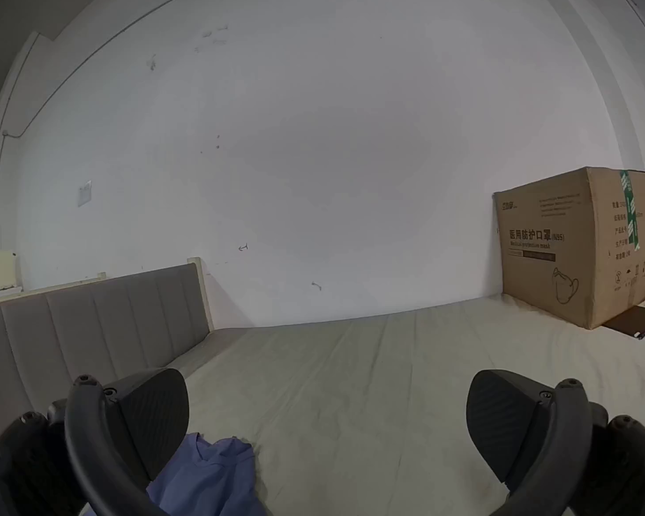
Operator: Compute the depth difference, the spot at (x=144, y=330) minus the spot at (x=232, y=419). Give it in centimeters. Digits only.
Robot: 26.6
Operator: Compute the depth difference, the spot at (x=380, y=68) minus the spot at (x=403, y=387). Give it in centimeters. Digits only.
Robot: 50.0
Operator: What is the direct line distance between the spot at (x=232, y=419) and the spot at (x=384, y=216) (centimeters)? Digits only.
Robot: 96.2
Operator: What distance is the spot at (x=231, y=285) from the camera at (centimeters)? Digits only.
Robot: 121.1
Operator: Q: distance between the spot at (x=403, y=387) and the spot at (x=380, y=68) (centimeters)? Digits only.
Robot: 137.3
